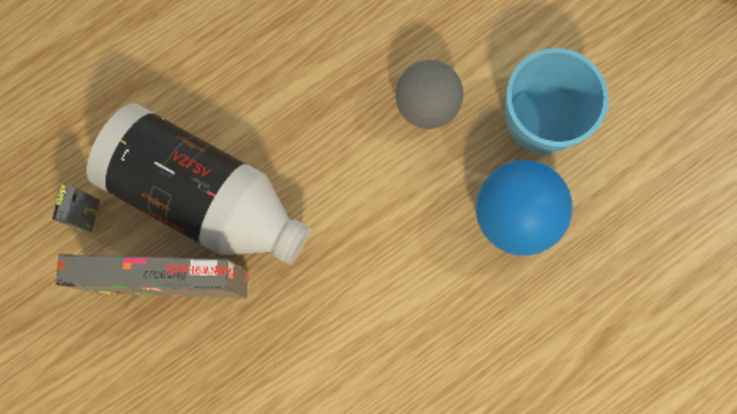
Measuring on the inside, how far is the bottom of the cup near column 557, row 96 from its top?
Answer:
0.048 metres
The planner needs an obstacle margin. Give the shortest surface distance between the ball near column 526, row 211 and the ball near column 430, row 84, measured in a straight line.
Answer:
0.050 metres
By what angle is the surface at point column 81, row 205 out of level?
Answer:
90°
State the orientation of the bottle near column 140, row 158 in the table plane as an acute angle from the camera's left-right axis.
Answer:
29°
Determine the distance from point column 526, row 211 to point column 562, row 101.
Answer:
0.122 metres
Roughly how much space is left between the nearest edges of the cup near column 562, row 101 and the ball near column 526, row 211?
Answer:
0.011 metres
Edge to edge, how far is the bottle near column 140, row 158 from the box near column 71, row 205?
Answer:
0.008 metres
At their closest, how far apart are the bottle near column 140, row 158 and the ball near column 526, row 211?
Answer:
0.117 metres
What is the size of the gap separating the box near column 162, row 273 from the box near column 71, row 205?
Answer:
0.027 metres
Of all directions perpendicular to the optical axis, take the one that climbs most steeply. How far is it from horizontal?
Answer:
10°
